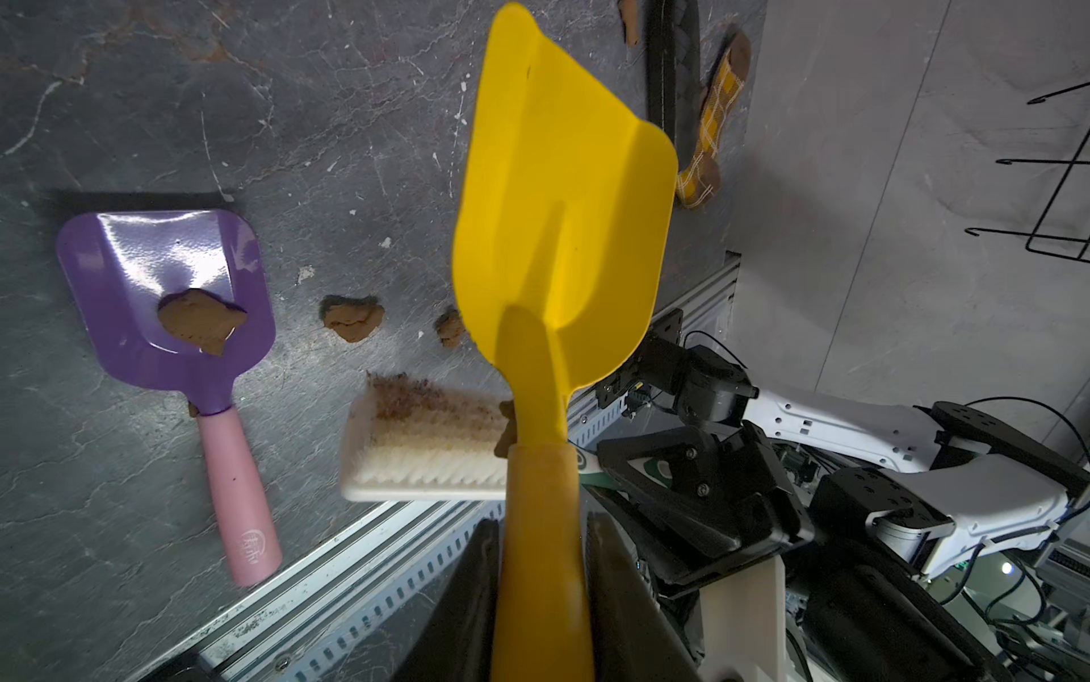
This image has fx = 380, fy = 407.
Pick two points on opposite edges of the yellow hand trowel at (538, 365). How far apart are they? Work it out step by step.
Actual span ~ 13.2 cm
Opposite edges: (493, 645), (587, 72)
Span in the image = sqrt((587 - 493)**2 + (645 - 72)**2) = 581 px
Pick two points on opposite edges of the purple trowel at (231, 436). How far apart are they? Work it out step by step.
Actual span ~ 19.1 cm
Opposite edges: (143, 213), (280, 561)
Span in the image = sqrt((280 - 143)**2 + (561 - 213)**2) = 374 px
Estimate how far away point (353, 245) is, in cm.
24.3
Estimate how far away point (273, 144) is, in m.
0.202
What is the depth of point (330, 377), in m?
0.259
